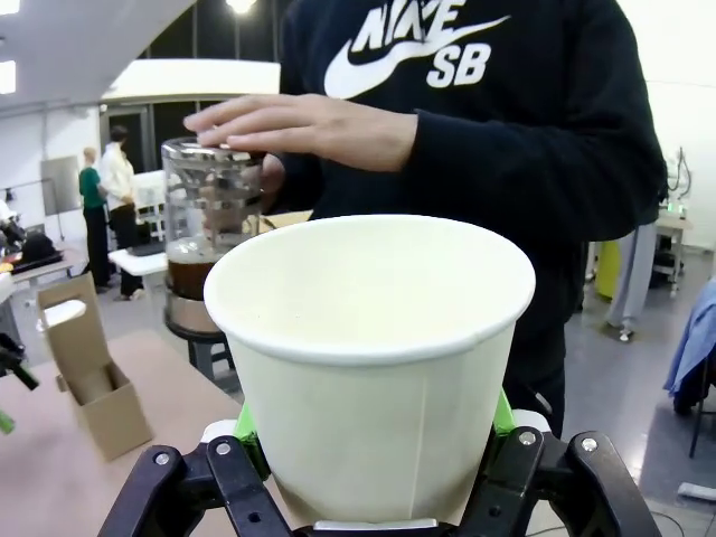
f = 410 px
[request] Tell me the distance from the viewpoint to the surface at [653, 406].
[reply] 64.3 in.
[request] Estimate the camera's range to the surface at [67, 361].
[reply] 17.5 in.
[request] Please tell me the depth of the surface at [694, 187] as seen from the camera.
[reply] 147.3 in.
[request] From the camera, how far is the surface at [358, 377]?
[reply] 2.6 in.
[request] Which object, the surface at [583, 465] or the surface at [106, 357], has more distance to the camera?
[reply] The surface at [106, 357].
